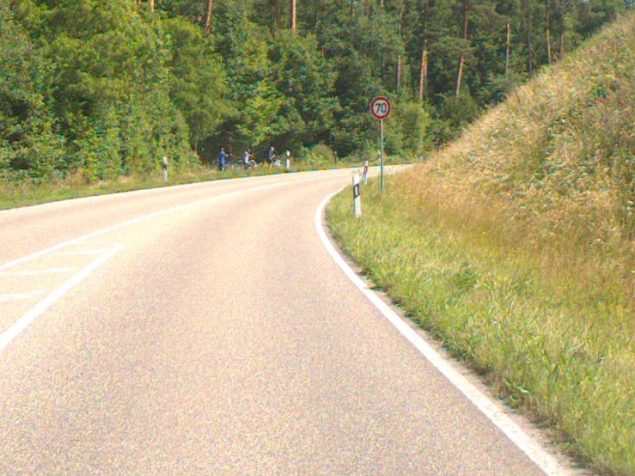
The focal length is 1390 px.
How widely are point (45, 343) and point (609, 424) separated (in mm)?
5104

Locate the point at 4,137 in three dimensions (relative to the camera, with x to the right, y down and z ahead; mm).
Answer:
(-11262, -3448, 49285)

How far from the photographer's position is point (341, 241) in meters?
22.9

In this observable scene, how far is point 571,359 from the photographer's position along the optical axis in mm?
8995

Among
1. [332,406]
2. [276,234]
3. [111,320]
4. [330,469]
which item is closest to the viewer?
[330,469]

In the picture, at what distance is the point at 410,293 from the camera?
554 inches

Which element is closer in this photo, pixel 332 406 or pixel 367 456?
pixel 367 456

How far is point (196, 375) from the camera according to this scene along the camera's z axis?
31.5 feet

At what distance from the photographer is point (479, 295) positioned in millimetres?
14073

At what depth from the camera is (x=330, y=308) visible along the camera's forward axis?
13.8 meters

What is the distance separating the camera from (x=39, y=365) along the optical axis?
383 inches

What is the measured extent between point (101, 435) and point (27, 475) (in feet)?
3.05

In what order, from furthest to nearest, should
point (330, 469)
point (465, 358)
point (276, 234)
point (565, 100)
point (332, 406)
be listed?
1. point (565, 100)
2. point (276, 234)
3. point (465, 358)
4. point (332, 406)
5. point (330, 469)

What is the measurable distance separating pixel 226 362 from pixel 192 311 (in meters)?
3.19

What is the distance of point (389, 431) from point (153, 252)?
1297 centimetres

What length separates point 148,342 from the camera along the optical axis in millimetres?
10966

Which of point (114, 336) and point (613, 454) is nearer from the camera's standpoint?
point (613, 454)

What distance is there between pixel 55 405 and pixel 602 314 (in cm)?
659

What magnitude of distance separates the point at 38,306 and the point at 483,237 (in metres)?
9.68

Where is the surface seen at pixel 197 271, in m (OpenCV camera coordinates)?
(-1.51, 0.40, 17.39)

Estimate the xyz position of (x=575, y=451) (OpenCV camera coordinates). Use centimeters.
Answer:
(132, 105, 735)

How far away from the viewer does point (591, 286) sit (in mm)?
15255

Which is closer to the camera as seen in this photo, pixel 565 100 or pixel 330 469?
pixel 330 469
